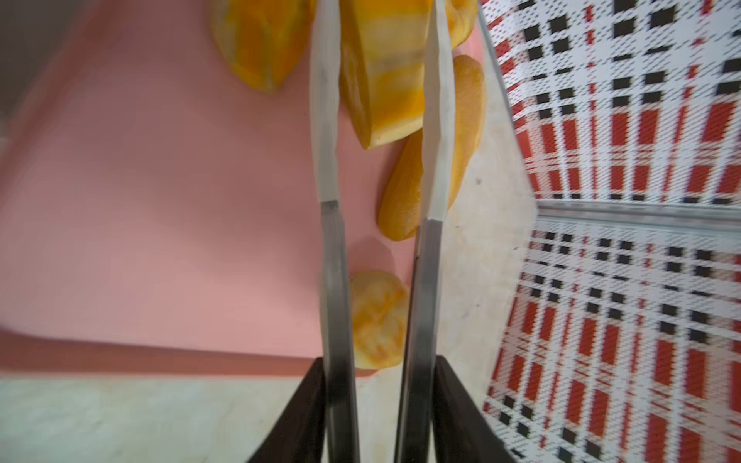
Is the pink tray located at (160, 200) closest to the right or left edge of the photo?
Left.
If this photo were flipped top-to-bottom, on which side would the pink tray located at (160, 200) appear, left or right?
Left.
